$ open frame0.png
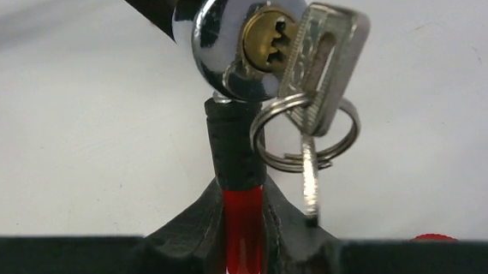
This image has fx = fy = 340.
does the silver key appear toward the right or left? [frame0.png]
right

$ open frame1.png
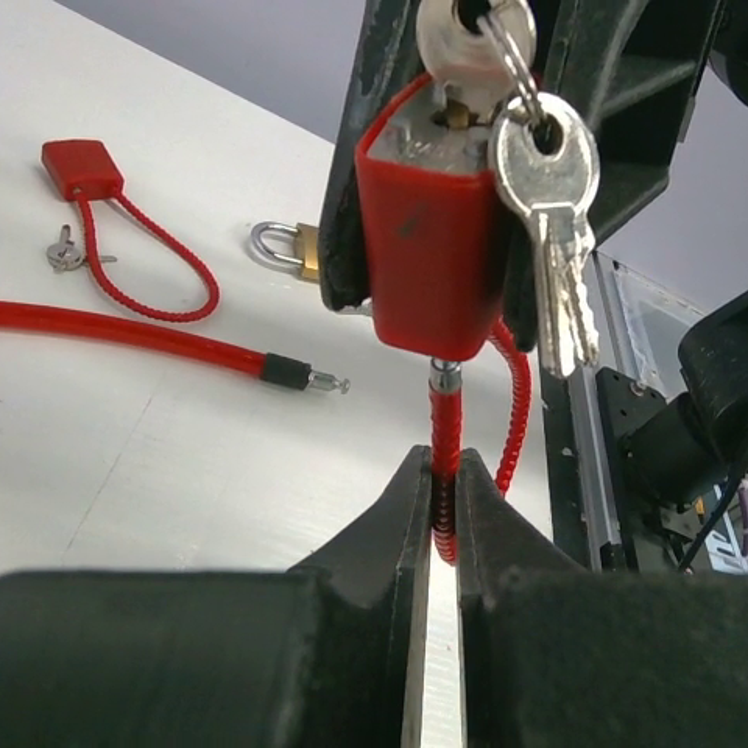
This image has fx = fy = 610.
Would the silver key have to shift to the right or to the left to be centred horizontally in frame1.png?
left

